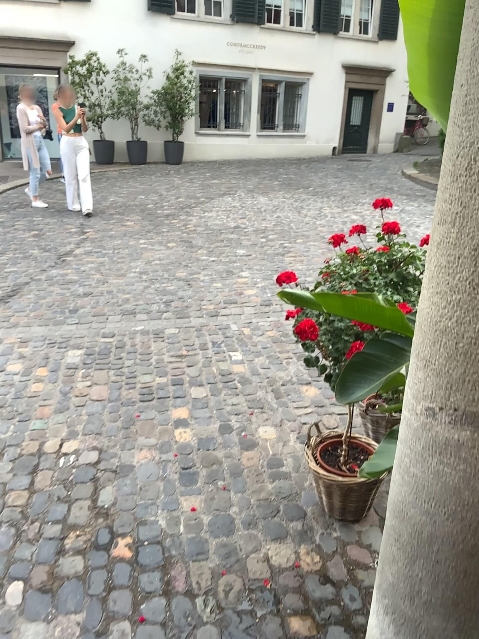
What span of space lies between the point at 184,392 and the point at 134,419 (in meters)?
0.38

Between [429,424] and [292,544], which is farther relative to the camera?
[292,544]

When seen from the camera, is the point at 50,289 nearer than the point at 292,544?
No

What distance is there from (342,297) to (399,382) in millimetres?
533

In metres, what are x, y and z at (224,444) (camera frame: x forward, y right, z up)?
(2.59, -0.07, -0.64)

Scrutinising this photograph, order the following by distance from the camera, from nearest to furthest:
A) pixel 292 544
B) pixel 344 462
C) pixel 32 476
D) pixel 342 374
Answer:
pixel 342 374 → pixel 292 544 → pixel 344 462 → pixel 32 476

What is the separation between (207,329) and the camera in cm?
394

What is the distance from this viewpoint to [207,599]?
1765 millimetres

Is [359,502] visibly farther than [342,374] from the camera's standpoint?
Yes

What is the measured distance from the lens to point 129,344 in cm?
371

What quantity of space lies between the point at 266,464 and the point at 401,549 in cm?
143

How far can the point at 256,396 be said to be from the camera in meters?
3.03

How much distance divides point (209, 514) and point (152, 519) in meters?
0.23

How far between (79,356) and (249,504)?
1781mm

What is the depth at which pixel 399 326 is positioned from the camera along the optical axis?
4.18 feet

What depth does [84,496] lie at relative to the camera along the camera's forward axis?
7.27 ft

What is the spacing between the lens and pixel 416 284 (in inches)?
78.1

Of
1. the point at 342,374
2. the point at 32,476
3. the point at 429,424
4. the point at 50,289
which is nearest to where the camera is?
the point at 429,424

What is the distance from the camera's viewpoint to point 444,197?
85 cm

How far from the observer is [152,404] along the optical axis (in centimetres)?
295

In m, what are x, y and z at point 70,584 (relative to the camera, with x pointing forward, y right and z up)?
(1.80, -0.57, -0.92)

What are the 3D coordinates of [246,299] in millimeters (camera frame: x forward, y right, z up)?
(4480, 71, 109)

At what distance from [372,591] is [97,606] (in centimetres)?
100
